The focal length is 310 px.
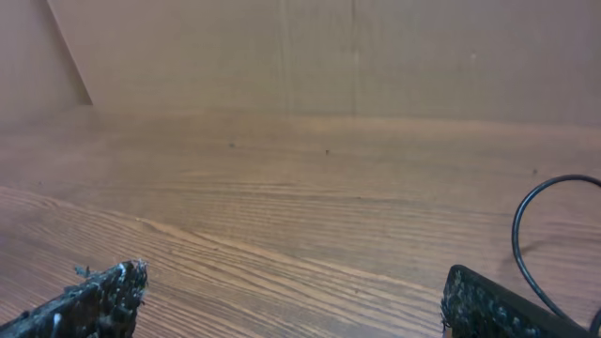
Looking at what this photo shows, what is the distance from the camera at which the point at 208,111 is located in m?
0.750

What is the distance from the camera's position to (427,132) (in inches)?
20.24

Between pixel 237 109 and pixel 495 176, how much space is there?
0.544 metres

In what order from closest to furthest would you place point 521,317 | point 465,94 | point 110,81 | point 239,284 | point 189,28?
1. point 521,317
2. point 239,284
3. point 465,94
4. point 189,28
5. point 110,81

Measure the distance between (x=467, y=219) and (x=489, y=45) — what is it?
12.10 inches

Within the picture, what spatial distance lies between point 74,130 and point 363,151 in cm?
71.1

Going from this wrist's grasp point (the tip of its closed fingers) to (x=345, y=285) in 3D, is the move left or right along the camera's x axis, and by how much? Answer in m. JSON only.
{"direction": "right", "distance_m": 0.043}

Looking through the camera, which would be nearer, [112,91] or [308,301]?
[308,301]

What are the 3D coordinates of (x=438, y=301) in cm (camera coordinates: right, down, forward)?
(11.8, 11.3, 25.4)

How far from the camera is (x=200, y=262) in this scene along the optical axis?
1.067 feet

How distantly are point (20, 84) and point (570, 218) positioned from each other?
3.859 ft

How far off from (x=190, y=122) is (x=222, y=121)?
8.4 centimetres

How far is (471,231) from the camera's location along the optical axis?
31.6cm

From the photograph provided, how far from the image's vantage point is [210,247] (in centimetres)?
34.3

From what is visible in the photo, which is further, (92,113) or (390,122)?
(92,113)

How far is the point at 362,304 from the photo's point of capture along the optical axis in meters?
0.261

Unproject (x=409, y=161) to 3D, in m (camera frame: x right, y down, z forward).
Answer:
(0.164, -0.009, 0.446)

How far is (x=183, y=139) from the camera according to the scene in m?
0.618

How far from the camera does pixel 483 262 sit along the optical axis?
0.283 meters

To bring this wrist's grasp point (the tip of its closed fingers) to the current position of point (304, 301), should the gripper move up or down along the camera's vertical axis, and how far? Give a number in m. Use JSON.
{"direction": "down", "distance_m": 0.085}

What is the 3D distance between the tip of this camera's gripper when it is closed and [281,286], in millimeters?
208

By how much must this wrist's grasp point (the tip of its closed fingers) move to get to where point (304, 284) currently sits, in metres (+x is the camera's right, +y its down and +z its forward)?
(0.006, 0.075, 0.191)

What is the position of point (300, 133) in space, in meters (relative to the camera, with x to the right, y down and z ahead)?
(0.004, -0.063, 0.573)

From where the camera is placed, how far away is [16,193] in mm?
507

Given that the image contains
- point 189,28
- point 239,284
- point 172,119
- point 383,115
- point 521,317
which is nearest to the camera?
point 521,317

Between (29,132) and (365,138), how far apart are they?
0.847 metres

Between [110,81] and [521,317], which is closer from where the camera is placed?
[521,317]
